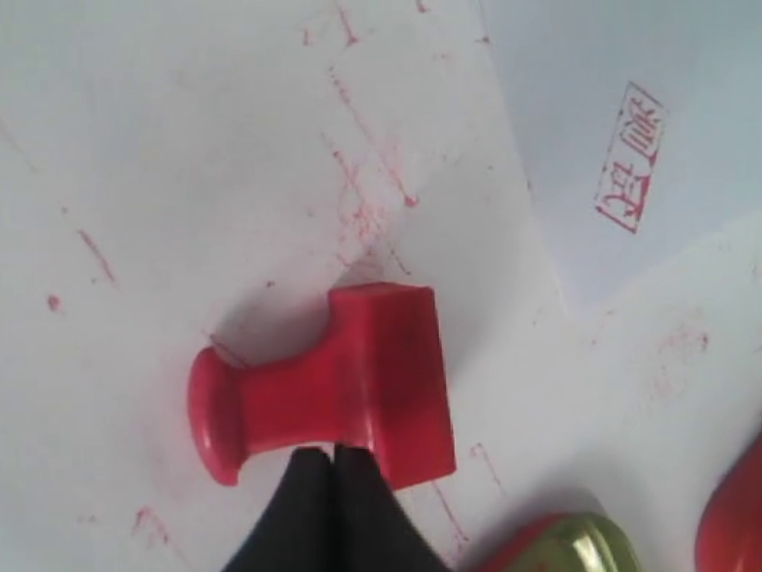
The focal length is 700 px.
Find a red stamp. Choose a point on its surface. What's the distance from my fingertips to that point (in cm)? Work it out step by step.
Where the fingertips would meet: pixel (330, 498), depth ≈ 12.0 cm
Red stamp: pixel (619, 200), depth ≈ 20.6 cm
Ahead = object depth − fingertip depth = 20.6 − 12.0 = 8.6 cm
Right of the fingertips ≈ 8.5 cm
Down from the fingertips ≈ -6.4 cm
Total distance = √(ahead² + right² + down²) = √(8.6² + 8.5² + (-6.4)²) = 13.7 cm
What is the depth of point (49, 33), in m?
0.131
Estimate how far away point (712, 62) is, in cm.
22.2
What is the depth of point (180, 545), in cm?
15.0
